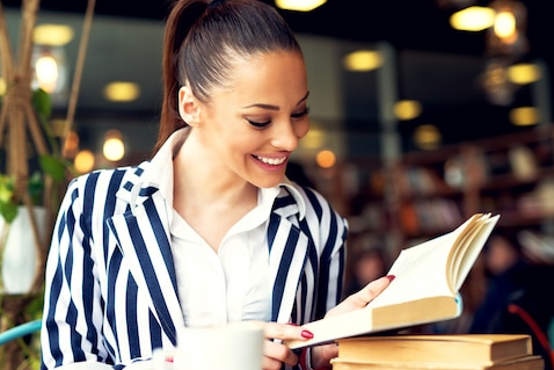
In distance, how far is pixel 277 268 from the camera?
1.65 metres

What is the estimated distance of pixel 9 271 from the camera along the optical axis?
2.35 meters

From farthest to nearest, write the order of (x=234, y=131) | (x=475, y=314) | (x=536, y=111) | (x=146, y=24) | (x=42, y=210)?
(x=536, y=111)
(x=146, y=24)
(x=475, y=314)
(x=42, y=210)
(x=234, y=131)

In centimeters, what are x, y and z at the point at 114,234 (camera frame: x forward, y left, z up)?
(158, 31, -9)

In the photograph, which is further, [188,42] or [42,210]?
[42,210]

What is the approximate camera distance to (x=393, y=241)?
28.6ft

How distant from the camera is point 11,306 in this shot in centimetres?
238

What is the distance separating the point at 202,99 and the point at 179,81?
19 cm

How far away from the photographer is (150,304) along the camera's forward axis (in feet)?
5.06

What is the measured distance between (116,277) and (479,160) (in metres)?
6.77

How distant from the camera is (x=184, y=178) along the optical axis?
175 centimetres

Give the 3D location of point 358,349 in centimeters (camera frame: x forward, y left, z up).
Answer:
(123, -12, -24)

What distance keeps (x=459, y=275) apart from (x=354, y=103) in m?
8.58

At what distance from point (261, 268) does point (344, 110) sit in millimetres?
8109

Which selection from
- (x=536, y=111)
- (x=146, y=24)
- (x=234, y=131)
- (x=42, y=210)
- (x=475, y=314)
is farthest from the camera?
(x=536, y=111)

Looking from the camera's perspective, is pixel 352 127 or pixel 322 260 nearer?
pixel 322 260

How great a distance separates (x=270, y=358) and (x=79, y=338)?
1.37 ft

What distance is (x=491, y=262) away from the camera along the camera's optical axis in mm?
7027

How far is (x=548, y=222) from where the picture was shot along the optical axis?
845 centimetres

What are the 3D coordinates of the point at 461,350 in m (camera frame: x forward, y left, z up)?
(1.12, -0.25, -0.22)

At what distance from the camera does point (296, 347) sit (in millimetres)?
1266

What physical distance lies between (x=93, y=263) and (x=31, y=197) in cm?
97
